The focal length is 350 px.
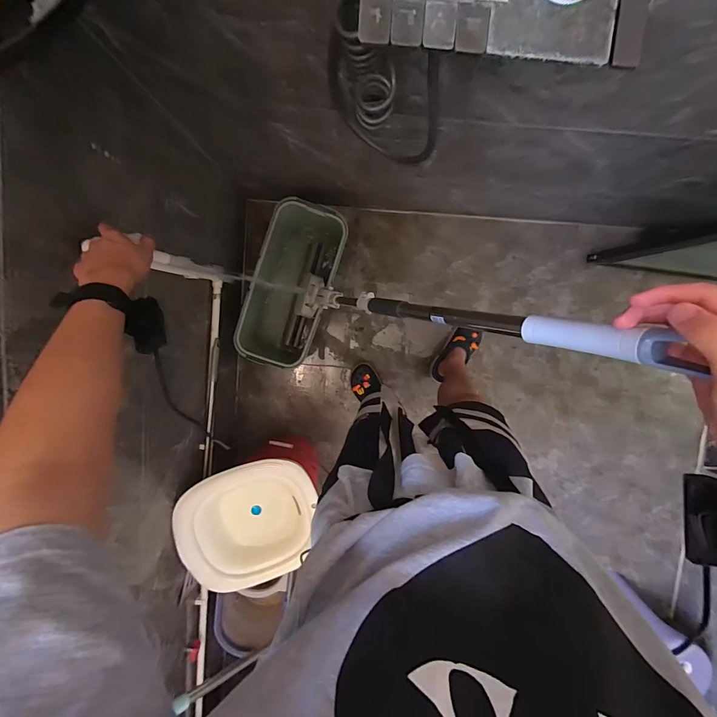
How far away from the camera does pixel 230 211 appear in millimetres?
1159

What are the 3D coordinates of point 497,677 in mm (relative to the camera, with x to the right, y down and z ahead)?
(86, 198, 220)

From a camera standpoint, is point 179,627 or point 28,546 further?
point 179,627

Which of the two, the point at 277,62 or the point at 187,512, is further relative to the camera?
the point at 187,512

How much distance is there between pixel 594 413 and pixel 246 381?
1.444m

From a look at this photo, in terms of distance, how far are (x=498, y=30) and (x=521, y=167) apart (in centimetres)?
96.6

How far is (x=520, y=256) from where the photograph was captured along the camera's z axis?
1.332 m

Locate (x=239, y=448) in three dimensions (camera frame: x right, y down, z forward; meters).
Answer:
(-0.489, 0.370, 1.456)

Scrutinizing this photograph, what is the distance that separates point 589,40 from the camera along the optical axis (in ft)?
1.088

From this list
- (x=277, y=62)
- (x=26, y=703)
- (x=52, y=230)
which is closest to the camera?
(x=26, y=703)

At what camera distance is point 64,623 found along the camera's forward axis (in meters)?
0.183

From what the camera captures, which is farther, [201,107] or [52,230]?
[201,107]

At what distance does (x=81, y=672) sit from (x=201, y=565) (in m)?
1.039

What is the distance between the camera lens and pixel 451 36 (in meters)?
0.329

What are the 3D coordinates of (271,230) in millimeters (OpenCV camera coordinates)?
(-272, -398, 1108)

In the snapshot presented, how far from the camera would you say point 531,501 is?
0.374 metres

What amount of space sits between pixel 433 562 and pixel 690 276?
1759 mm

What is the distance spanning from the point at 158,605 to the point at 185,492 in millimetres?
318

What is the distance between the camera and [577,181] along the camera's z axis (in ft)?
3.665

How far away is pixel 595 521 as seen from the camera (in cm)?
150.8

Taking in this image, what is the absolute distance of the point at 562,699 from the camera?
0.209m

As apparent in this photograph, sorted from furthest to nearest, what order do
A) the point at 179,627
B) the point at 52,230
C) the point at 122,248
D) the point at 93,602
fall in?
1. the point at 179,627
2. the point at 52,230
3. the point at 122,248
4. the point at 93,602

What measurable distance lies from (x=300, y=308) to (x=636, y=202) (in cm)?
130.3
